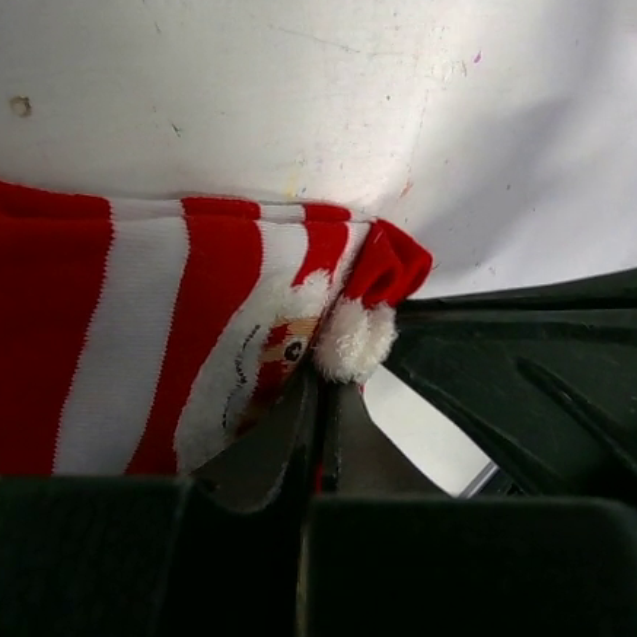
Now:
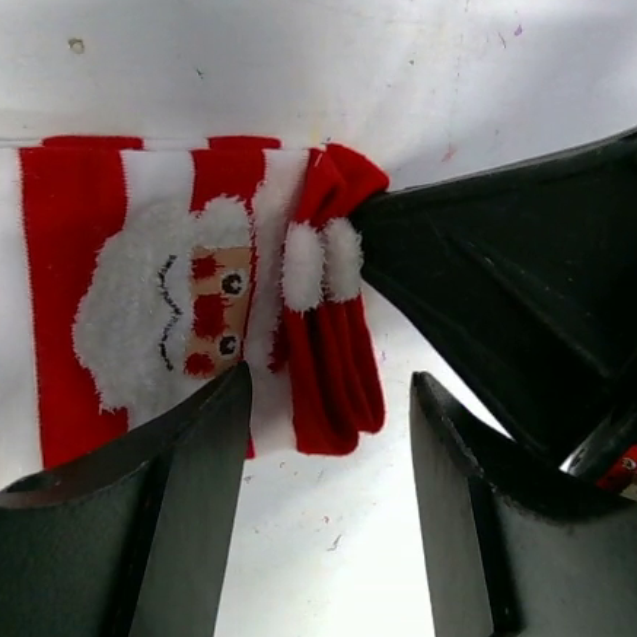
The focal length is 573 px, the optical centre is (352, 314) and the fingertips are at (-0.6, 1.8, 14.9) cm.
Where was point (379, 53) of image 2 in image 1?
[361, 90]
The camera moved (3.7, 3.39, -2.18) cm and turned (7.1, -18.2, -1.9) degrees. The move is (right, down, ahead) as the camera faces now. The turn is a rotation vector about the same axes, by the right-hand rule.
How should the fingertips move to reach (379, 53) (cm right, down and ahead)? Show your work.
Match in image 1: (361, 90)
Lens distortion: small
Without the rotation = (361, 90) rotated by (-7.1, 18.2, 1.9) degrees = (553, 162)
Parallax in x = 553 − 379 = 174 px
Pixels from centre = 553 − 352 = 201 px
Depth = (focal length × move right − pixels from centre × move ahead) ÷ parallax = (573 × 3.7 − 201 × (-2.18)) ÷ 174 = (2120.1 − (-438.18)) ÷ 174 = 2558.28 ÷ 174 = 14.7 cm
Right of the camera = (x − centre x) × depth ÷ focal length = (379 − 352) × 14.7 ÷ 573 = 0.7 cm
Down from the camera = (y − centre y) × depth ÷ focal length = (53 − 314) × 14.7 ÷ 573 = -6.7 cm
Offset = (right, down, depth) − fingertips = (0.7, -6.7, 14.7) − (-0.6, 1.8, 14.9) = (1.3, -8.5, -0.2) cm
If I closed now, would that point be between the fingertips? no
